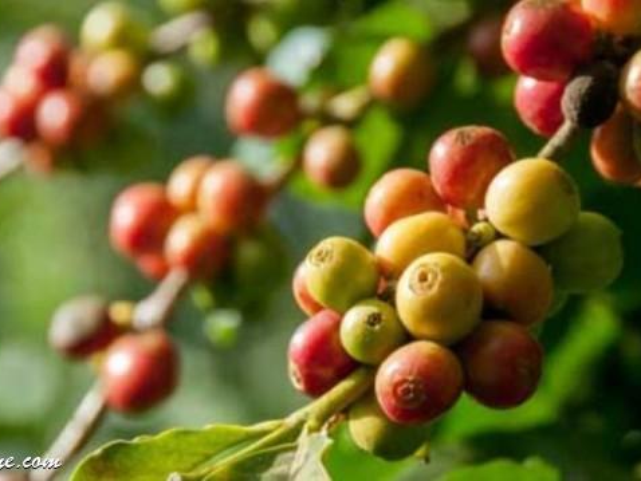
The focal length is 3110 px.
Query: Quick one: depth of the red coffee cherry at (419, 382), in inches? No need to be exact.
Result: 18 in.
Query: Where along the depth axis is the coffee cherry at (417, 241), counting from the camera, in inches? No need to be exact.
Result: 18 in.
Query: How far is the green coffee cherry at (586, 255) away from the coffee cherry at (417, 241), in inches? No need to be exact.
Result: 1 in.
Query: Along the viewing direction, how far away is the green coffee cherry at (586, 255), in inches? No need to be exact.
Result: 18 in.
